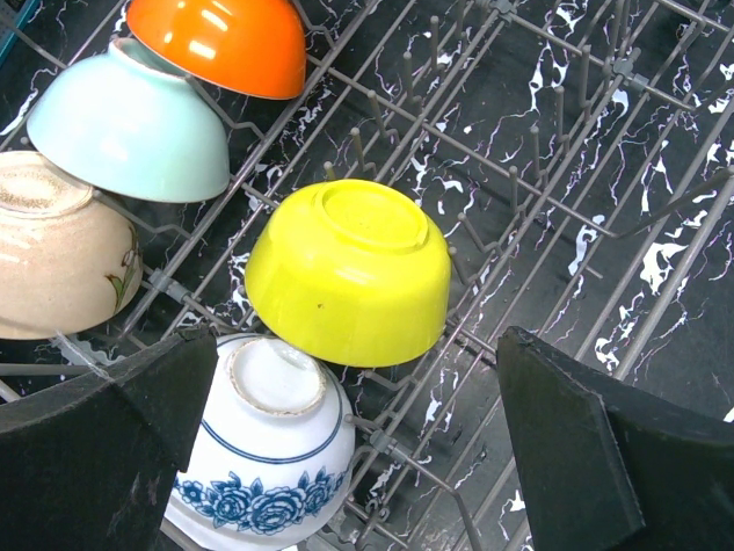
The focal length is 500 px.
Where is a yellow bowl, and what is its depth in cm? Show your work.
Position in the image: (348, 261)
Edges: (257, 240), (447, 303)
Size in pixels = √((447 - 257)² + (303 - 240)²) = 200 px
Actual size ≈ 10.0 cm
Distance from the camera = focal length · actual size / size in pixels = 500 · 10.0 / 200 = 25.0 cm
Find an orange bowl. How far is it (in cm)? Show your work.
Position in the image: (225, 35)
Edges: (149, 46), (304, 46)
Size in pixels = 304 - 149 = 155 px
Actual size ≈ 9.4 cm
Distance from the camera = focal length · actual size / size in pixels = 500 · 9.4 / 155 = 30.3 cm
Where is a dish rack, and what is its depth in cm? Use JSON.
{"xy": [639, 86], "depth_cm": 33.8}
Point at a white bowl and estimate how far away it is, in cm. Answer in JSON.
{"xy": [260, 490], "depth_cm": 21.5}
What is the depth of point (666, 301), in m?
0.364
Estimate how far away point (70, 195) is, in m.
0.273
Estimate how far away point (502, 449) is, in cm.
35.5
